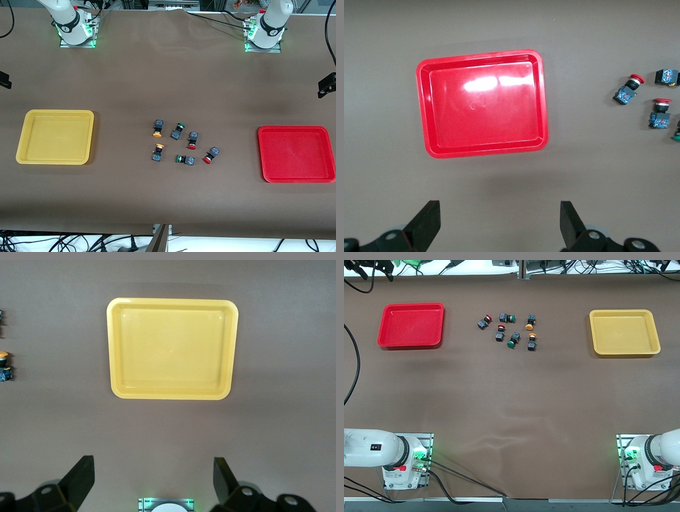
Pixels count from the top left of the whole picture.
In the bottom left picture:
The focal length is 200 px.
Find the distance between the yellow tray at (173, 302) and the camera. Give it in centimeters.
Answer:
51.2 centimeters
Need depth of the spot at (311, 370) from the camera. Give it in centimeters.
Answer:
58.1 centimeters
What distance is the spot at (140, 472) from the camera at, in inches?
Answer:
26.7 inches
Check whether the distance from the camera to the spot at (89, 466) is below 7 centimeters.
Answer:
No
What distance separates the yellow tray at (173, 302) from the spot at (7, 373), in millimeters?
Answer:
498 millimeters
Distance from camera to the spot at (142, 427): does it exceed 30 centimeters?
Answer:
Yes
